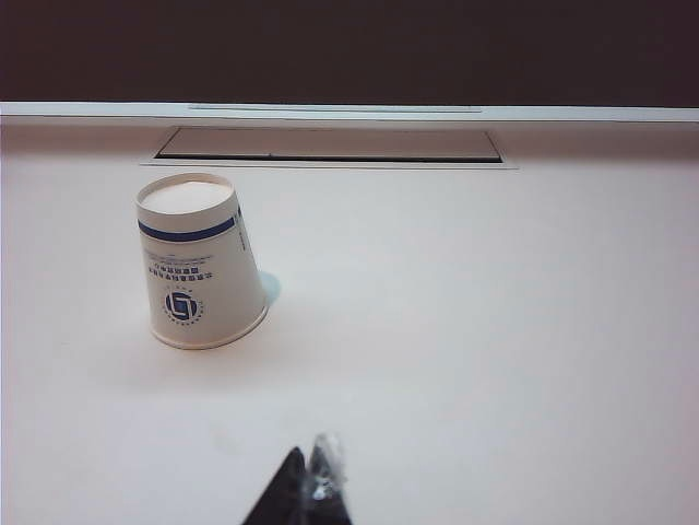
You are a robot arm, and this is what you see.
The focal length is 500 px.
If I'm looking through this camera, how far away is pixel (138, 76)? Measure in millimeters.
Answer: 608 mm or so.
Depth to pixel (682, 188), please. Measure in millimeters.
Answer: That's 499 mm.
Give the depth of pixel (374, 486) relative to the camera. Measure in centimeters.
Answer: Roughly 23.0 cm.
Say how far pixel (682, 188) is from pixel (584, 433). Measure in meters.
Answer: 0.359 m
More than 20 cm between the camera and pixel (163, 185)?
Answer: yes
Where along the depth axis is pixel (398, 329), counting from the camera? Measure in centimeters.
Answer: Around 31.9 cm.
